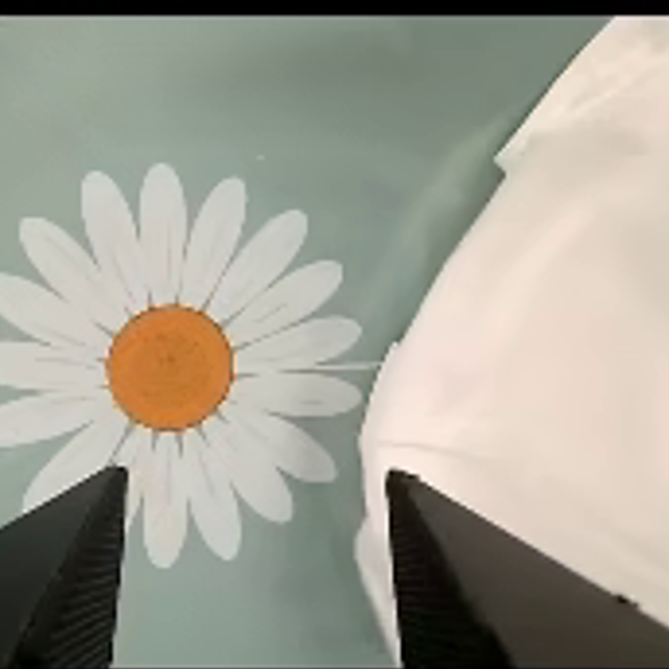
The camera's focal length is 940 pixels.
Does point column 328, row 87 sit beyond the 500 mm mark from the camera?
no
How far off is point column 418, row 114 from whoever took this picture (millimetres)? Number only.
294
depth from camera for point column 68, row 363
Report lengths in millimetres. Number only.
268
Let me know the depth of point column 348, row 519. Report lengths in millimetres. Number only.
302
